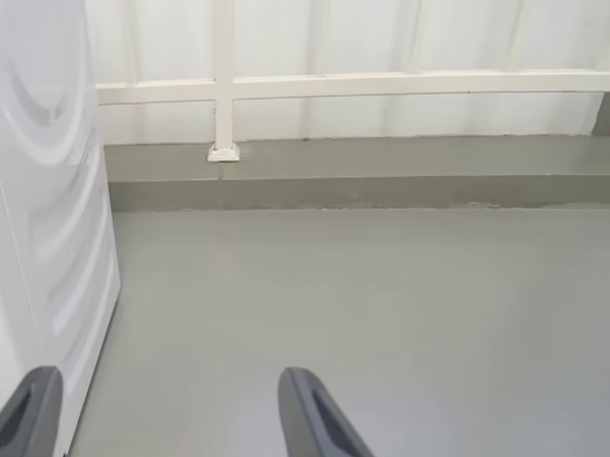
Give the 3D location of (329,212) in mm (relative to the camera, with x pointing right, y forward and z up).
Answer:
(47, 1218, 31)

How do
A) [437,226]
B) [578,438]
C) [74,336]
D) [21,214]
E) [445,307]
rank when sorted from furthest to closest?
[437,226], [445,307], [578,438], [74,336], [21,214]

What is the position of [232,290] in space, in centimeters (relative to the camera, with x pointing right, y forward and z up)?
(-11.8, 93.5, -10.4)

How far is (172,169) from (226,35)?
11.36 inches

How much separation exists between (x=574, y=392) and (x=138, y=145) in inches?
38.56

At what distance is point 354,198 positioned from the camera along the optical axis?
48.49 inches

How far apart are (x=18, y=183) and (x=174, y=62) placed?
0.792 meters

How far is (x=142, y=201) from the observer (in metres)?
1.168

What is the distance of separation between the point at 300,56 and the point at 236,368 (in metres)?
0.717

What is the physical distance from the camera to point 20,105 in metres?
0.456

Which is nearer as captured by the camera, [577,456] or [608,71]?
[577,456]

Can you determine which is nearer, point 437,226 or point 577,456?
point 577,456

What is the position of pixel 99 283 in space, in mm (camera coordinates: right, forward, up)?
(-283, 743, -76)

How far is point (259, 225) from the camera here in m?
1.159

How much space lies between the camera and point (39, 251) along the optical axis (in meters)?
0.499

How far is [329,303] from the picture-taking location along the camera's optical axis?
3.003 feet

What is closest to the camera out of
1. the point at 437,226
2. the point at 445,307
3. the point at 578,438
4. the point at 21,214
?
the point at 21,214

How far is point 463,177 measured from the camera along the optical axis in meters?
1.234

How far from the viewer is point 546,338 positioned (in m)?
0.873

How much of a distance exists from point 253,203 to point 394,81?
364 mm

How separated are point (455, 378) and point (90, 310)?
0.487 meters

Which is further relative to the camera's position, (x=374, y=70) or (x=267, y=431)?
(x=374, y=70)

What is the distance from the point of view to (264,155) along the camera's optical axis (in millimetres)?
1309
